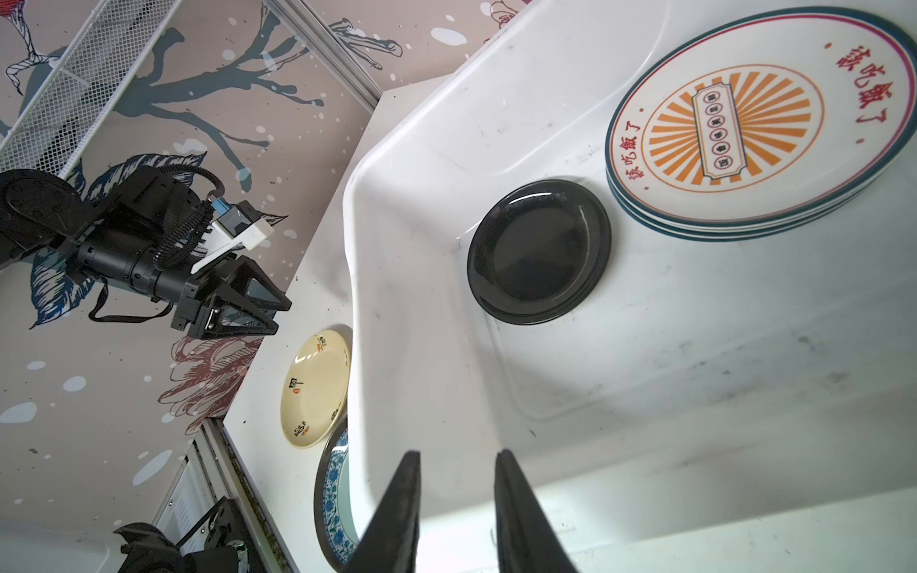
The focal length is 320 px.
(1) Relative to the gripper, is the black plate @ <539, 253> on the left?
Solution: No.
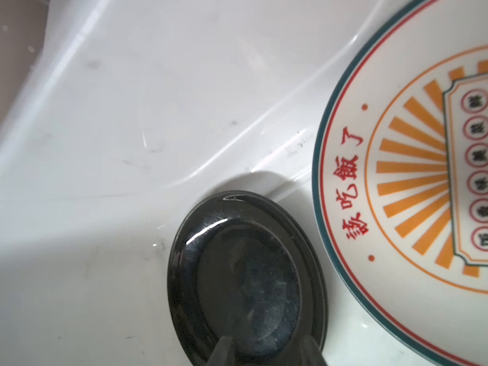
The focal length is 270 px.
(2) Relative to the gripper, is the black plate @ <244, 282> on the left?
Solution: Yes.
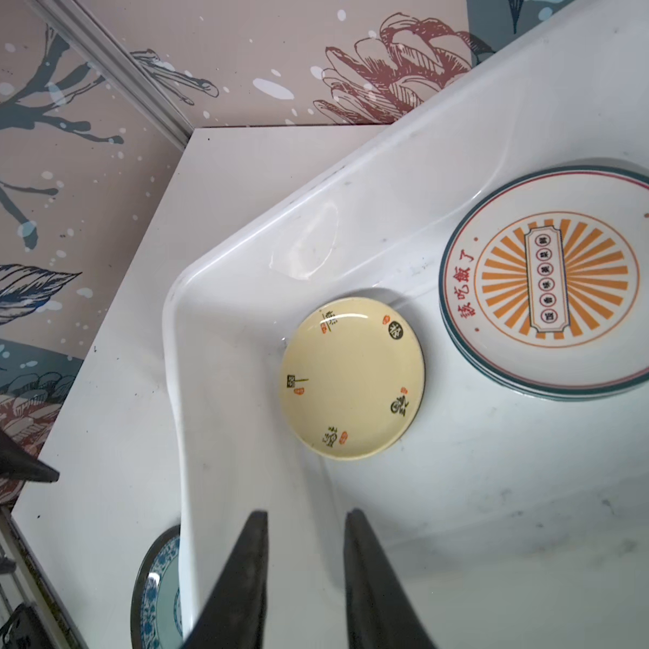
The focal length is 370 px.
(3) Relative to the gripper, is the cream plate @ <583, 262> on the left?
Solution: No.
